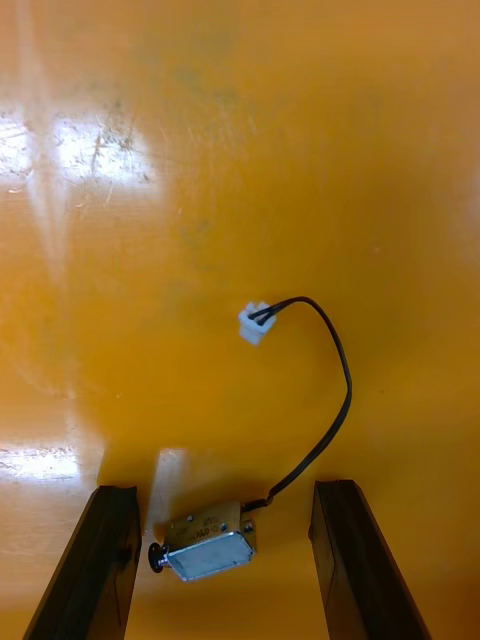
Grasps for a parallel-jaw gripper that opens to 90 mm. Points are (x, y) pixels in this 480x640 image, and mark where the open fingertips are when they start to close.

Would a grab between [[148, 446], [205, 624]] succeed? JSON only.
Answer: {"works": true}

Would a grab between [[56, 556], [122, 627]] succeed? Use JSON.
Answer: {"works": false, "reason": "misses"}

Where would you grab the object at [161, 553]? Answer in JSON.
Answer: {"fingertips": [[169, 491], [227, 583]]}

